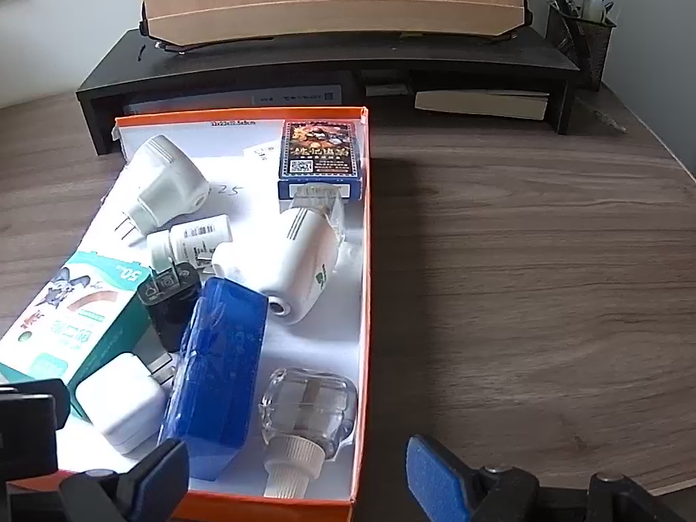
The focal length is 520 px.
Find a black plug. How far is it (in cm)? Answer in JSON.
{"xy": [170, 301], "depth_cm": 28.2}
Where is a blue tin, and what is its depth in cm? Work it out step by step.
Position in the image: (220, 371)
Edge pixels: (177, 371), (256, 390)
Apparent size = √((256 − 177)² + (390 − 371)²) = 81 px
True size ≈ 3.7 cm
Depth = focal length × true size / apparent size = 520 × 3.7 / 81 = 23.8 cm
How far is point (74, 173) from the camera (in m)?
0.468
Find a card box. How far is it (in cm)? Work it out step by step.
Position in the image: (321, 158)
Edge pixels: (279, 160), (361, 160)
Apparent size = 361 − 279 = 82 px
True size ≈ 5.8 cm
Depth = focal length × true size / apparent size = 520 × 5.8 / 82 = 36.8 cm
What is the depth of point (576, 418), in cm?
26.2
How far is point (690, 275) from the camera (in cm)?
32.6
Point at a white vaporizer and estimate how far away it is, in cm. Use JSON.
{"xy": [294, 266], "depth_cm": 28.5}
